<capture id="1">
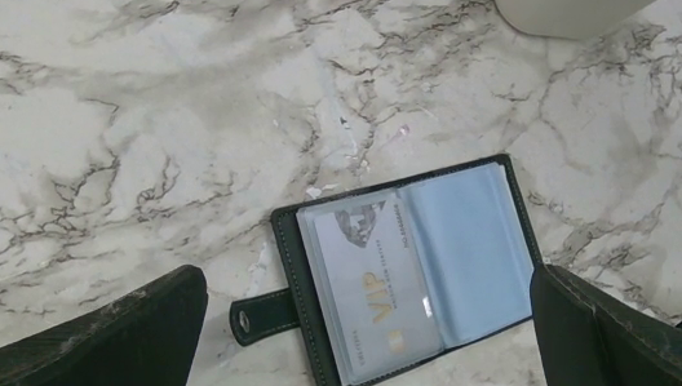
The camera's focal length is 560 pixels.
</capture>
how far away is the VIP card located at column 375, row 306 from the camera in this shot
Roughly 29.7 centimeters from the viewpoint.
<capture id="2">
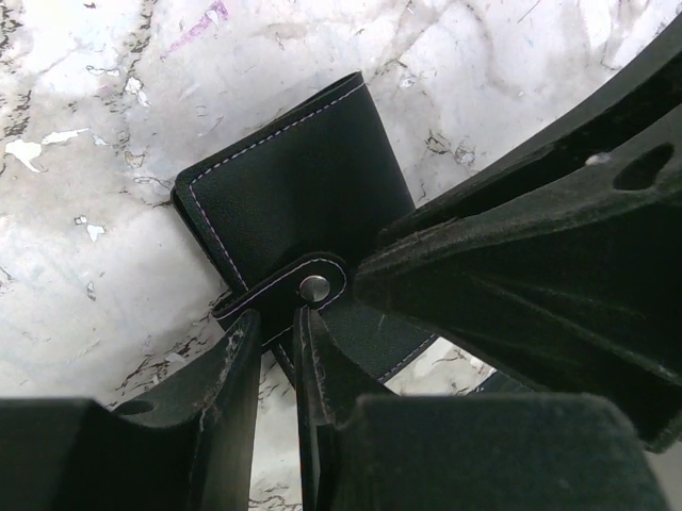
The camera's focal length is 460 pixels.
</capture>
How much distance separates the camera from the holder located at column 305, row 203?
15.0 centimeters or so.
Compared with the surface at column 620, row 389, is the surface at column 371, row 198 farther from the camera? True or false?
True.
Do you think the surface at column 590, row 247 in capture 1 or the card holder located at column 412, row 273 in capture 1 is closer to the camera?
The card holder located at column 412, row 273 in capture 1 is the nearer one.
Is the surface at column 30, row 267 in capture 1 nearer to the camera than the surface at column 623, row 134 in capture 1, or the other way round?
The surface at column 30, row 267 in capture 1 is closer to the camera.
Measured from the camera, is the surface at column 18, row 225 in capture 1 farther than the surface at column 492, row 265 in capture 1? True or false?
False.
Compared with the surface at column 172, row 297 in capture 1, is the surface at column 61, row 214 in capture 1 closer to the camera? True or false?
False.
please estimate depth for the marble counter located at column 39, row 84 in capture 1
Its depth is about 28.4 centimeters.
